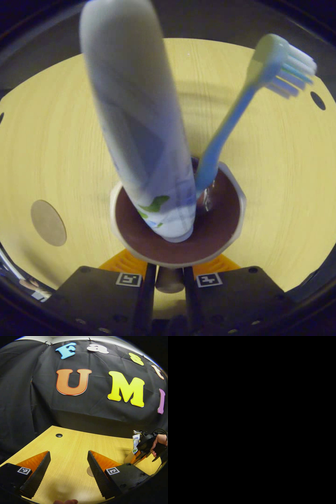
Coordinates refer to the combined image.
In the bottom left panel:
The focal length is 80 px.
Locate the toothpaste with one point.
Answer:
(135, 443)

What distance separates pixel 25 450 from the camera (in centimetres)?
29.7

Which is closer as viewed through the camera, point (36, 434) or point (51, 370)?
point (51, 370)

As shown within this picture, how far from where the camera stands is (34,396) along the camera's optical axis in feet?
1.813

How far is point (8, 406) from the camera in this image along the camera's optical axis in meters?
0.372

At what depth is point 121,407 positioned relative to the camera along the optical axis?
572mm

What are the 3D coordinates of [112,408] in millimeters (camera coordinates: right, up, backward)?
(238, 106, -584)

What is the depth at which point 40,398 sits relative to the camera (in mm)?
575

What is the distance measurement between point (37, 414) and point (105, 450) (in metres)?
0.692

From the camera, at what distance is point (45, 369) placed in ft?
1.618

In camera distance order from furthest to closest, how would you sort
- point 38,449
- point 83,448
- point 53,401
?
1. point 53,401
2. point 83,448
3. point 38,449

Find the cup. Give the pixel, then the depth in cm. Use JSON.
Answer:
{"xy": [129, 457], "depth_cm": 32.8}

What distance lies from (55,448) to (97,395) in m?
0.526

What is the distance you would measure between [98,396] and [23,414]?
0.669m

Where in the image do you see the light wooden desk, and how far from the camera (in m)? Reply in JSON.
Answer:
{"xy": [66, 468], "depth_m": 0.279}

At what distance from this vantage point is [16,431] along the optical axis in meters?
0.480

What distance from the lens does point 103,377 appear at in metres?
0.526

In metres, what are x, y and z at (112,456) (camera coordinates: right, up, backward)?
(0.189, -0.256, -0.409)

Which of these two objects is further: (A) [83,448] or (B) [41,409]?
(B) [41,409]

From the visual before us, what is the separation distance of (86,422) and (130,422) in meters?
0.402
